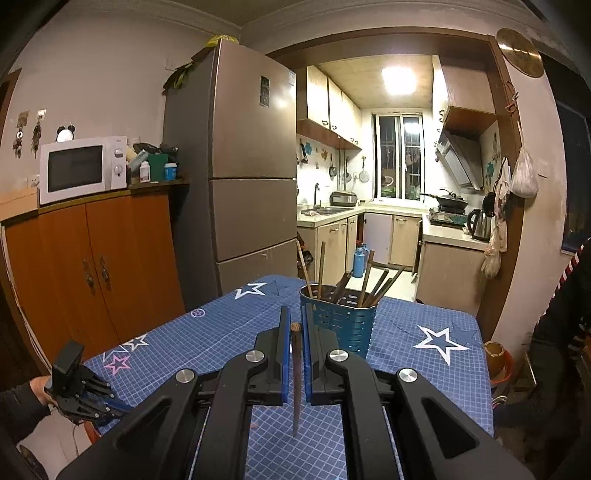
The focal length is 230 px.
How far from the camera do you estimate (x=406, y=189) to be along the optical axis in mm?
3019

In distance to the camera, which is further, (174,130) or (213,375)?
(174,130)

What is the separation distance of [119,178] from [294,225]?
956mm

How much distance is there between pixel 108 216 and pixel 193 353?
685 millimetres

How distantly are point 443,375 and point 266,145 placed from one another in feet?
3.649

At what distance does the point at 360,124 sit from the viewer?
2884mm

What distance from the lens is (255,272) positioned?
1096 millimetres

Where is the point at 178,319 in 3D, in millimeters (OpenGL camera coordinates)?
(-322, -191, -558)

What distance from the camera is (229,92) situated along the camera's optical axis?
30.32 inches

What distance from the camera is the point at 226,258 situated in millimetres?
952

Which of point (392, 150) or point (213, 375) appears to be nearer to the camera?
point (213, 375)

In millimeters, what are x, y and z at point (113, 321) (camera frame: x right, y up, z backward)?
(-792, -307, -727)

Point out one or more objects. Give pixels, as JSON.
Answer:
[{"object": "microwave", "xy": [83, 170]}]

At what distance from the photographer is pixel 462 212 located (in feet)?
5.197

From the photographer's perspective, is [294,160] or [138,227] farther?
[294,160]

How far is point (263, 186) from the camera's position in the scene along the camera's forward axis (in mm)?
1056

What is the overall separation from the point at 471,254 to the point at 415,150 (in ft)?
7.637

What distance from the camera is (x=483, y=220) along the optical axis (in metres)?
1.127
